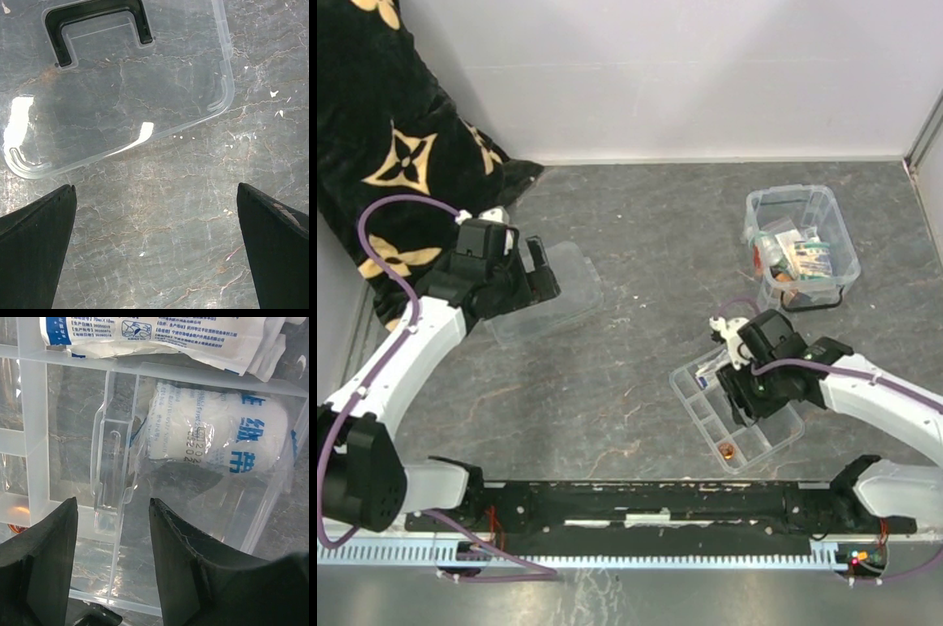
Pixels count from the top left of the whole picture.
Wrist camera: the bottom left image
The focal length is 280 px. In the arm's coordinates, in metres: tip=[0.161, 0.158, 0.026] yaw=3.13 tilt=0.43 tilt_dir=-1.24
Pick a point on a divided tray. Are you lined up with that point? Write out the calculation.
Divided tray: at (31, 394)
Spot straight below the gripper: (118, 484)
Offset right in the picture ≈ -0.047 m
Offset up in the picture ≈ 0.052 m
Picture right, in the arm's axes = (cos(yaw), sin(yaw)) = (cos(3.13), sin(3.13)) = (-1.000, 0.012)
Picture up, in the arm's axes = (-sin(yaw), cos(yaw)) = (-0.012, -1.000)
Move = offset right * picture right + offset up * picture up = -0.047 * (-1.000, 0.012) + 0.052 * (-0.012, -1.000) = (0.046, -0.053) m
Goal = tip + move = (0.161, 0.158) + (0.046, -0.053) = (0.207, 0.105) m
Length of the move = sqrt(0.046^2 + (-0.053)^2) = 0.070 m
Lined up (within 0.02 m)? 0.070 >= 0.02, so no
